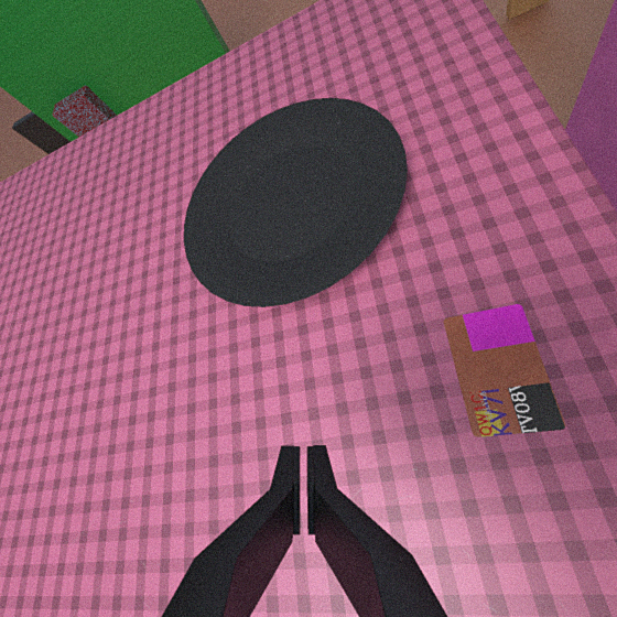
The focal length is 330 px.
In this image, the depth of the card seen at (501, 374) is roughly 22.9 cm.
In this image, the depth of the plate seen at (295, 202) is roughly 34.8 cm.
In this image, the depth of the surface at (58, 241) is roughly 50.5 cm.
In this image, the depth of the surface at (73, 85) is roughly 138.6 cm.
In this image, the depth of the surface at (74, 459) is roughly 34.7 cm.
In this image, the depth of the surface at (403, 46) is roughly 37.1 cm.
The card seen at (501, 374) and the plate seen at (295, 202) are 24.6 cm apart.
